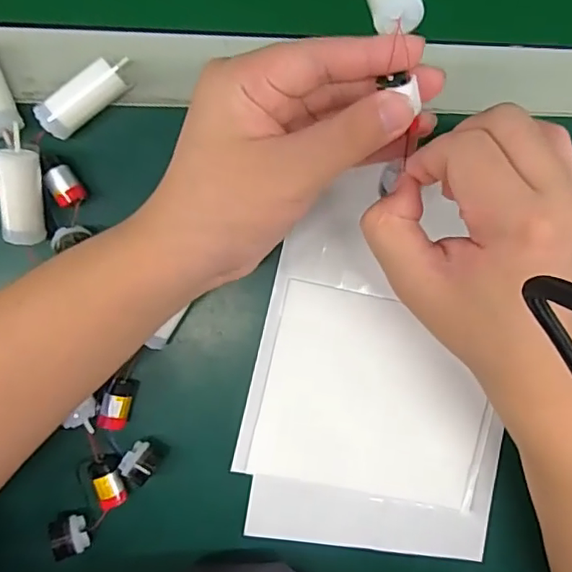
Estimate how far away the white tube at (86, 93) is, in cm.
30.6
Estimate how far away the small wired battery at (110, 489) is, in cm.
31.7
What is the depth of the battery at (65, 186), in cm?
30.7
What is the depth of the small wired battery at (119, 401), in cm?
31.8
